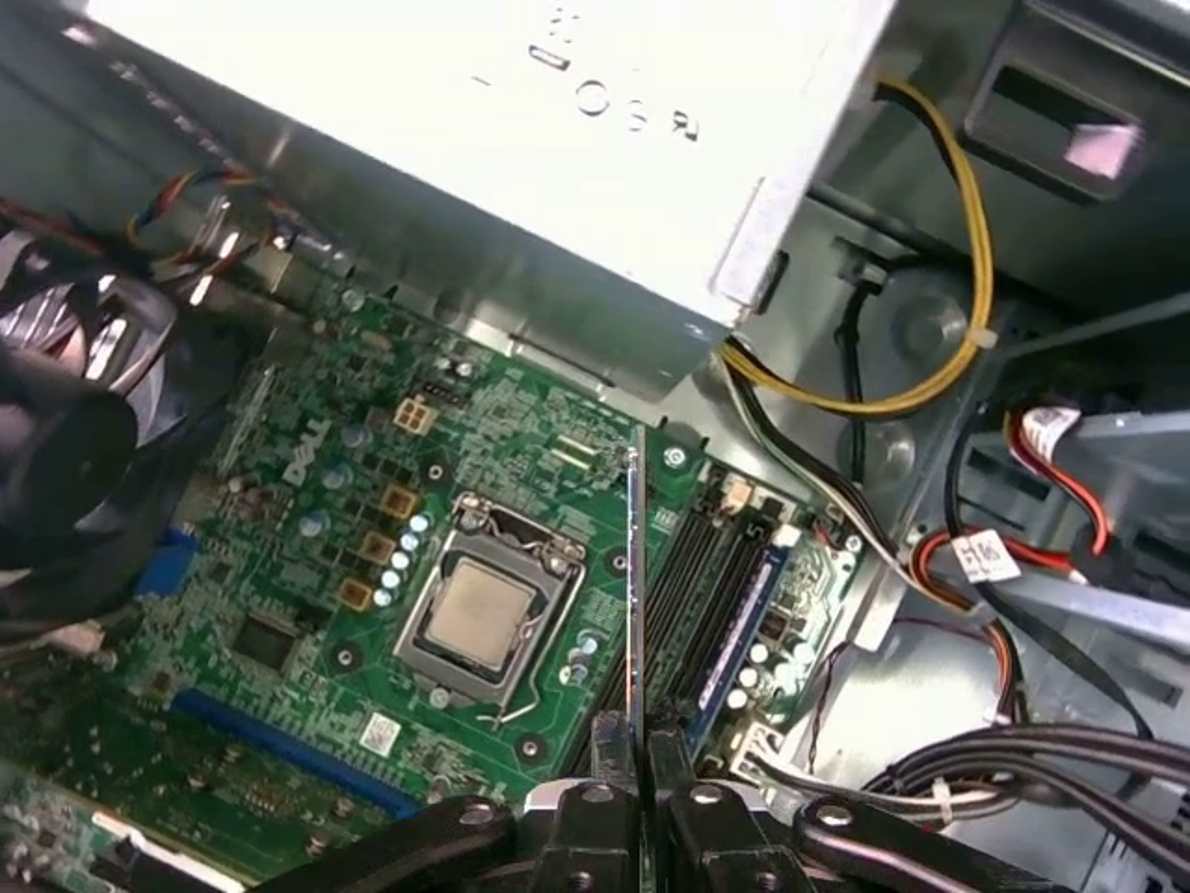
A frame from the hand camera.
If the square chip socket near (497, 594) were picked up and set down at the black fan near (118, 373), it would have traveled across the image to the left.
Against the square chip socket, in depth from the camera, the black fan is closer.
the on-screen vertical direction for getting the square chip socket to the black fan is up
